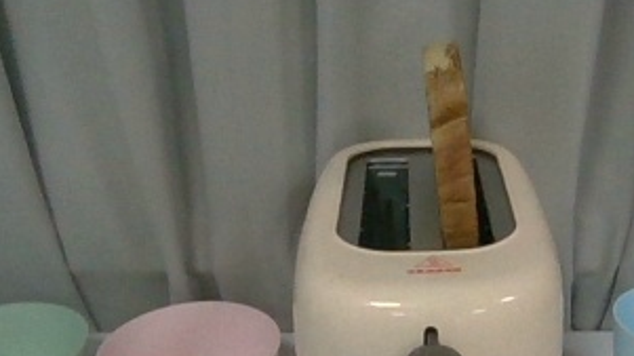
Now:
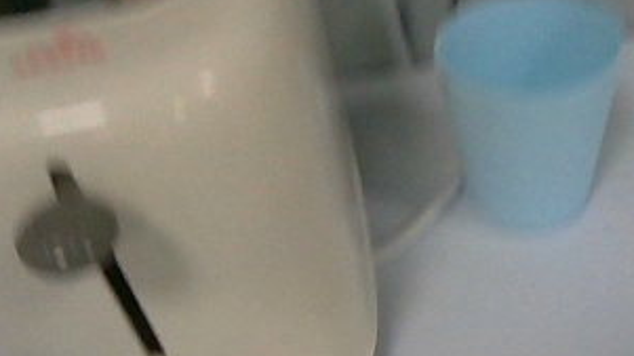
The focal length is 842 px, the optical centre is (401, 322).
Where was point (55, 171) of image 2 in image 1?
[429, 330]
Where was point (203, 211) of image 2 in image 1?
out of view
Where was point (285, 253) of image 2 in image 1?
out of view
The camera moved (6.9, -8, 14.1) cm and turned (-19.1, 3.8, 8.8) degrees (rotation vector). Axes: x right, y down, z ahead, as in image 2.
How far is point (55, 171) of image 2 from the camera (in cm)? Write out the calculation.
Match in image 1: (429, 330)
Lens distortion: small
Without the rotation = (429, 330) rotated by (19.1, -3.8, -8.8) degrees = (351, 40)
Disparity in x = 351 − 55 = 296 px
Pixels from centre = 351 − 401 = -50 px
Depth = (focal length × move right − pixels from centre × move ahead) ÷ disparity = (842 × 6.9 − (-50) × 14.1) ÷ 296 = (5809.8 − (-705)) ÷ 296 = 6514.8 ÷ 296 = 22.0 cm
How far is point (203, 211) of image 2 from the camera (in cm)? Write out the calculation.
Match in image 1: out of view, so can't triangulate
Estimated depth ≈ 23.2 cm
